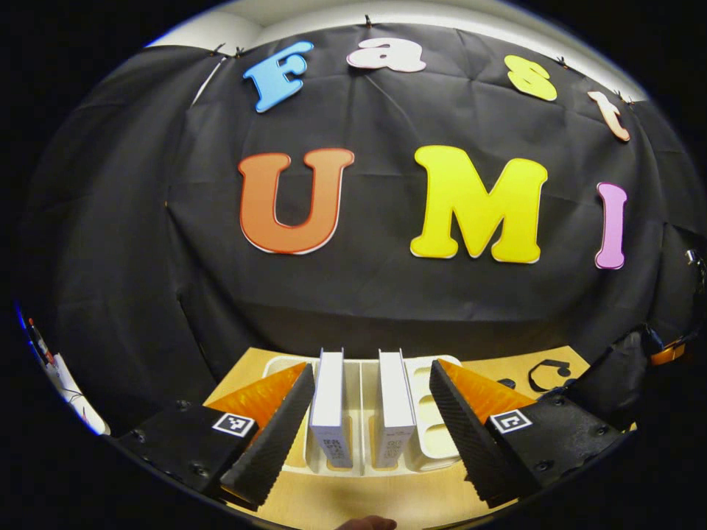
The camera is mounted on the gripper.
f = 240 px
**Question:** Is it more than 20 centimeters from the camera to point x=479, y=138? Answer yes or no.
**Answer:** yes

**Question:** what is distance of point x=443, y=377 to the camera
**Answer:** Roughly 11.7 centimeters.

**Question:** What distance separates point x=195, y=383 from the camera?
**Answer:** 52.9 centimeters, roughly.

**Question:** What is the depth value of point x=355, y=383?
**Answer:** Around 33.0 centimeters.

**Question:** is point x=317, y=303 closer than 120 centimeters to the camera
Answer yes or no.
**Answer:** yes

